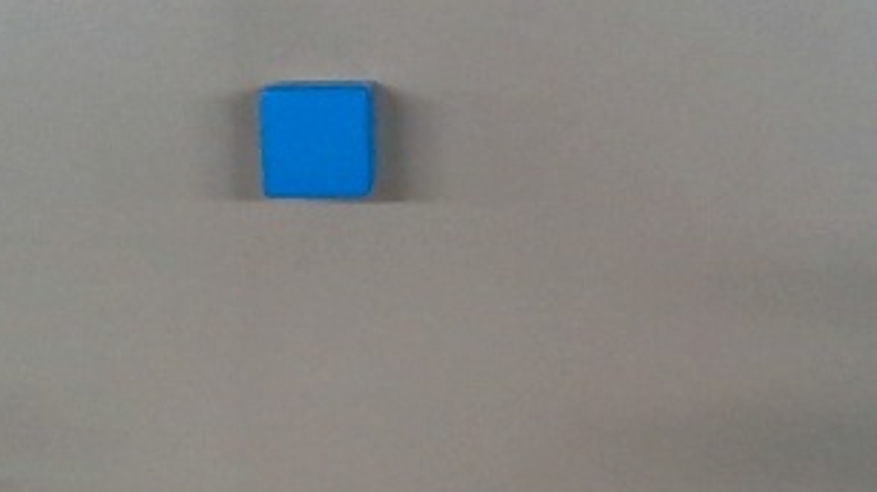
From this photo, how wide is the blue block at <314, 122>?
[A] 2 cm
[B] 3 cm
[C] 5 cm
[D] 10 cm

[C] 5 cm

